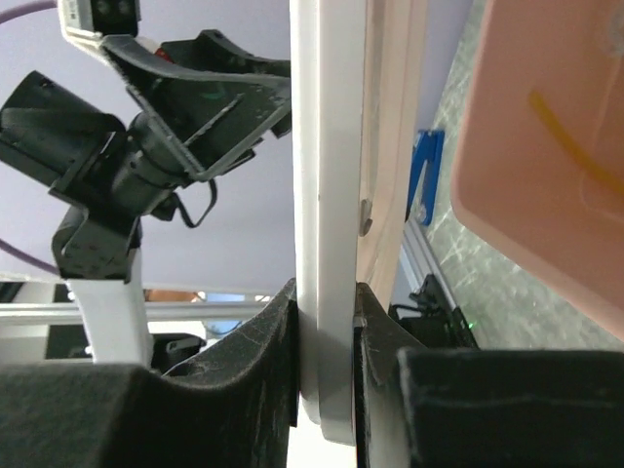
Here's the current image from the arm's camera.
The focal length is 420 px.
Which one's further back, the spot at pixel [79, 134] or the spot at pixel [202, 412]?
In this photo, of the spot at pixel [79, 134] and the spot at pixel [202, 412], the more distant one is the spot at pixel [79, 134].
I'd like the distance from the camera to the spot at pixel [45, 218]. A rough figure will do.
The camera sees the spot at pixel [45, 218] at a depth of 0.71 meters.
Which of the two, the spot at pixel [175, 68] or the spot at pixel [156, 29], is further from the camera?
Depth comparison of the spot at pixel [175, 68] and the spot at pixel [156, 29]: the farther is the spot at pixel [156, 29].
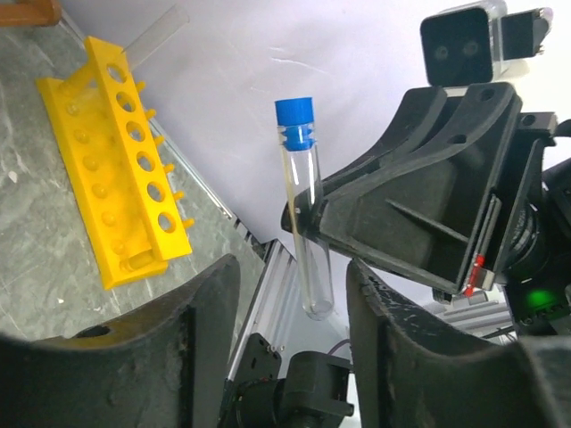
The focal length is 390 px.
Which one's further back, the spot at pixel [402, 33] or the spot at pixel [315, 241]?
In this photo, of the spot at pixel [402, 33] and the spot at pixel [315, 241], the more distant one is the spot at pixel [402, 33].
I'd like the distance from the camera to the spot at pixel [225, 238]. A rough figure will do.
The camera sees the spot at pixel [225, 238] at a depth of 0.58 meters.
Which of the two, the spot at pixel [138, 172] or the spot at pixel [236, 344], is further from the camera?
Depth comparison of the spot at pixel [138, 172] and the spot at pixel [236, 344]: the farther is the spot at pixel [236, 344].
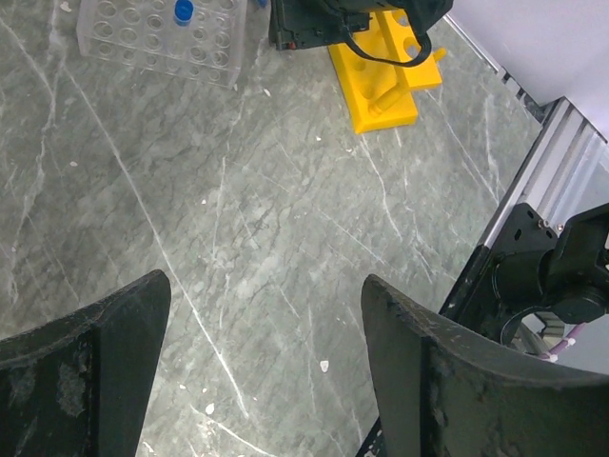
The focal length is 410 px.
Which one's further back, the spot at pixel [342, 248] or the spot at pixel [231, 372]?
In this photo, of the spot at pixel [342, 248] and the spot at pixel [231, 372], the more distant one is the spot at pixel [342, 248].
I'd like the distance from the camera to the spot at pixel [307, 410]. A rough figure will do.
The camera sees the spot at pixel [307, 410] at a depth of 0.36 meters.
